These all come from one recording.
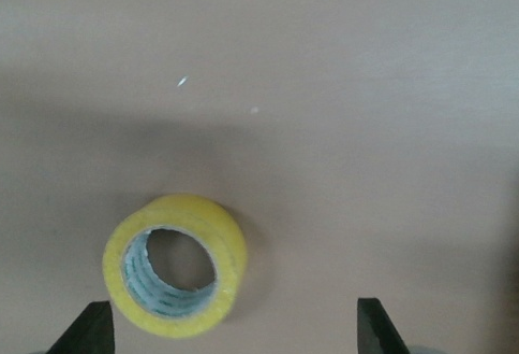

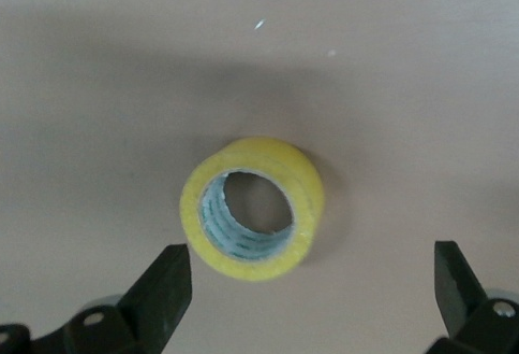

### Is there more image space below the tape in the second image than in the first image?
yes

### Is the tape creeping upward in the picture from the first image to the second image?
yes

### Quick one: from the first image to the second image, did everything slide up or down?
up

